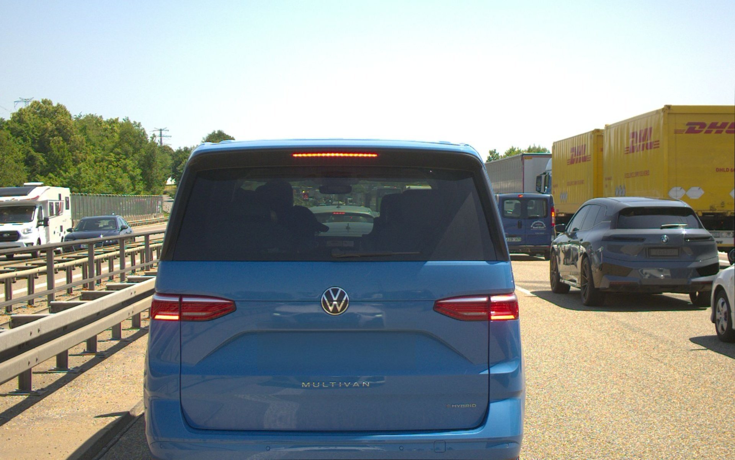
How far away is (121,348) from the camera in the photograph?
13436 millimetres

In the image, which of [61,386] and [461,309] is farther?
[61,386]

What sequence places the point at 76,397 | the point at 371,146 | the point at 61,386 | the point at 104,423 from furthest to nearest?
the point at 61,386 → the point at 76,397 → the point at 104,423 → the point at 371,146

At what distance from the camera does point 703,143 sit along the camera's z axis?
32717 millimetres

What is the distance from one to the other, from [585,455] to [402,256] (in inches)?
108

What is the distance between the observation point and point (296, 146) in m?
6.45

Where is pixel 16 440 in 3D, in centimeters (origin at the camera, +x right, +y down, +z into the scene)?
(-220, 134, 828)

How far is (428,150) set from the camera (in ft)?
20.9

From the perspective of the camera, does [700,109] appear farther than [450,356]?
Yes

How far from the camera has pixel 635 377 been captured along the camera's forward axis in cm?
1187

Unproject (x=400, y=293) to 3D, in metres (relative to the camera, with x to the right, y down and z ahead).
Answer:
(0.17, 0.31, 6.05)

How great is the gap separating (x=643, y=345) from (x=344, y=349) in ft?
30.8

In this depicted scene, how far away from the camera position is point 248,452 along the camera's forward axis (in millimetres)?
5971

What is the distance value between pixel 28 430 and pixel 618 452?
3.82 metres

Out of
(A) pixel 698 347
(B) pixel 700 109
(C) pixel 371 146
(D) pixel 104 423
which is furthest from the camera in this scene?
(B) pixel 700 109

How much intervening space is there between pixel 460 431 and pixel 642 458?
99.5 inches

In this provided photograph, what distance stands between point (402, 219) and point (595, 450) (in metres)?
3.02

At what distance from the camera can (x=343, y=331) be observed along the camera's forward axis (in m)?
6.04

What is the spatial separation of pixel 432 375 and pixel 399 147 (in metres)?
1.20

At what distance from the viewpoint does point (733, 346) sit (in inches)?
579

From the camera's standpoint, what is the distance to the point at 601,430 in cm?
925

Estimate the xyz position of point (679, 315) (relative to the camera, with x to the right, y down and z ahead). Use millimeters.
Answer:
(4471, 1270, 18645)

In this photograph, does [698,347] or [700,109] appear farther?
[700,109]
